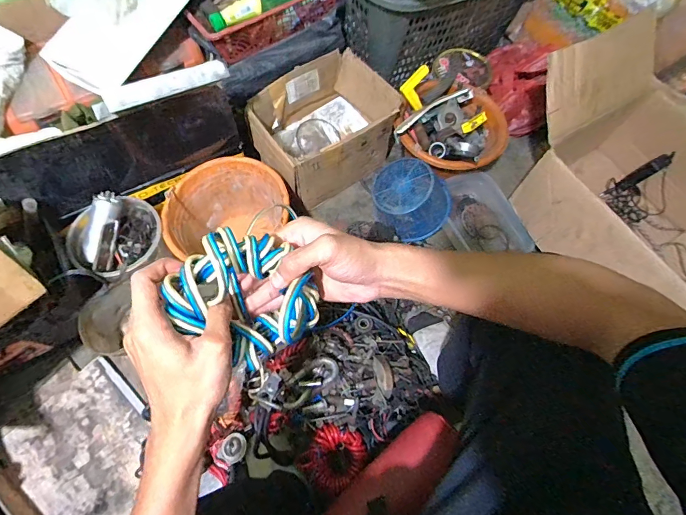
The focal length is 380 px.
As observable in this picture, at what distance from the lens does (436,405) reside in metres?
0.742

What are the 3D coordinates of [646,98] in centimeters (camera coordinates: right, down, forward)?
(69.5, -36.3, 87.1)

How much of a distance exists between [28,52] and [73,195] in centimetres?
30.8

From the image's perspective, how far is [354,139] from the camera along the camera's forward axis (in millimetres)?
830

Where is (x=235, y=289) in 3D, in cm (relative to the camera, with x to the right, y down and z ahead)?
(-9.6, 2.9, 33.7)

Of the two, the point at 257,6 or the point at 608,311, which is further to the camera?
the point at 257,6

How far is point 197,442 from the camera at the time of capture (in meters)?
0.280

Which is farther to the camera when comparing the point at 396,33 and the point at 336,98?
the point at 336,98

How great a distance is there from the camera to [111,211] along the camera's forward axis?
733 mm

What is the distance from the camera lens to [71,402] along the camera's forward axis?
0.752 metres

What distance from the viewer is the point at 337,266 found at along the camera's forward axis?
0.316 meters

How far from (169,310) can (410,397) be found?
1.864ft

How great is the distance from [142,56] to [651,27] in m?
1.038

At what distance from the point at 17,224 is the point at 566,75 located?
3.531 ft

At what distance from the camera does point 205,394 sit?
0.282 m

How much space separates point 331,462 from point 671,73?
1629 mm

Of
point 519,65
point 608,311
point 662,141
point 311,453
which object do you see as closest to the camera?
point 608,311

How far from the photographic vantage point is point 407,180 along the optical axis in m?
0.841

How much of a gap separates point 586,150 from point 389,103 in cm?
55.1

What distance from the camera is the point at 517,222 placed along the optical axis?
91.7 centimetres

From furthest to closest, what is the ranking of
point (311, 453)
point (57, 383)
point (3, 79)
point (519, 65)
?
point (519, 65) → point (57, 383) → point (3, 79) → point (311, 453)

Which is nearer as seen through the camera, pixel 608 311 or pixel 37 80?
pixel 608 311

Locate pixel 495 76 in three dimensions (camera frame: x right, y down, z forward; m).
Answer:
(0.422, -0.500, 1.052)
